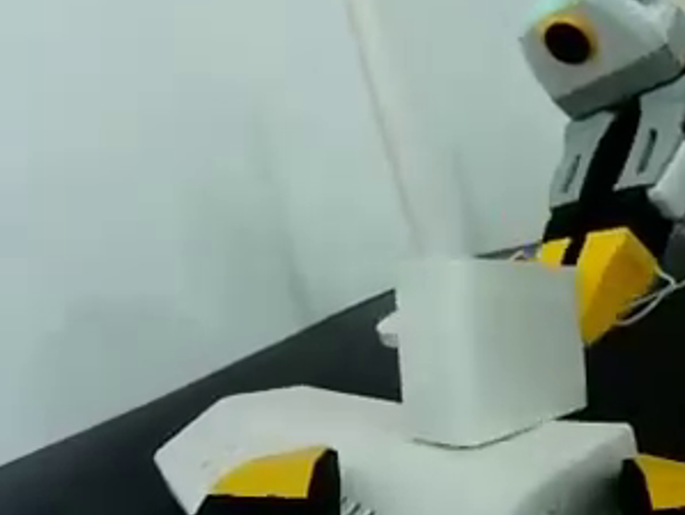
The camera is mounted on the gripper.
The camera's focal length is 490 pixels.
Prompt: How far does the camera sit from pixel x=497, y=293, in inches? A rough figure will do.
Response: I'd say 5 inches.

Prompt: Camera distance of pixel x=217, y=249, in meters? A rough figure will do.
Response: 0.63 meters or so.

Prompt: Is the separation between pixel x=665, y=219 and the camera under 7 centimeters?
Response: no

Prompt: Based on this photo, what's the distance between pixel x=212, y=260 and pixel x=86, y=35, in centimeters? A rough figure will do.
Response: It comes to 35 centimeters.

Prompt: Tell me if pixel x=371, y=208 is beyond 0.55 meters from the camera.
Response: yes

